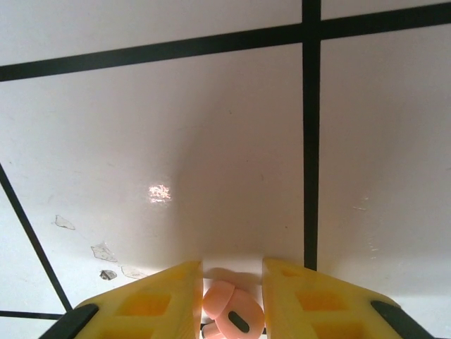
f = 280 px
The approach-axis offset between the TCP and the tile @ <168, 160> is 0.5 centimeters.
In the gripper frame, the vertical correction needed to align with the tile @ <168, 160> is 4.0 centimeters up.
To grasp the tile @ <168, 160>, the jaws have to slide left.
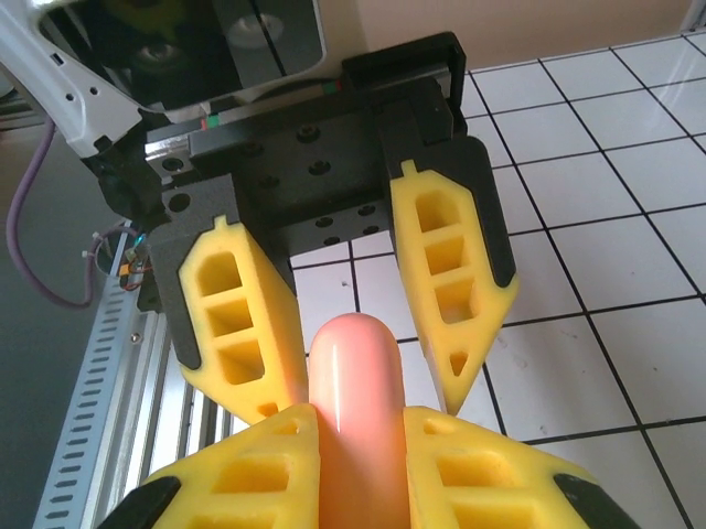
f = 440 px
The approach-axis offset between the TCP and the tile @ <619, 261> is 30.2 centimeters.
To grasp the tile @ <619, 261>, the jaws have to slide right.
